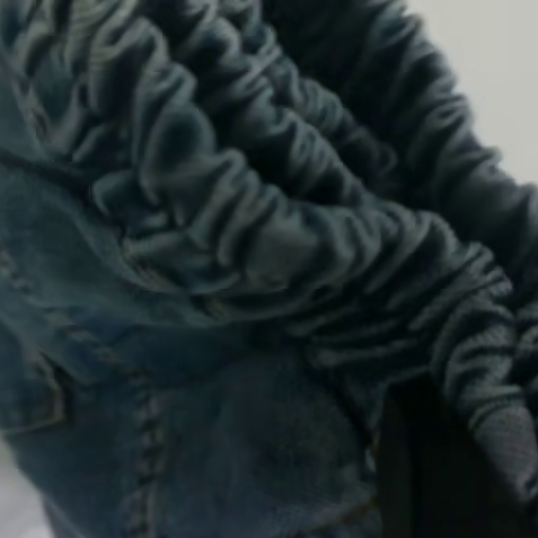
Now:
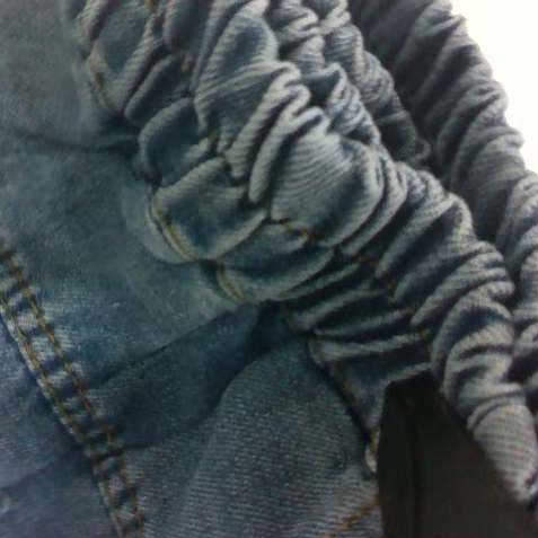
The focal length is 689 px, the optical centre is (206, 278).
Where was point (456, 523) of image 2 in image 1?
on the gripper
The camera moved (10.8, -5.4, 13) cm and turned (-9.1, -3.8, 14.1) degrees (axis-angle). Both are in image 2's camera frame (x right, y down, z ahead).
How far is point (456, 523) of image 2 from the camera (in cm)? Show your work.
Match in image 1: it moves with the camera, so can't triangulate
Depth ≈ 8.2 cm
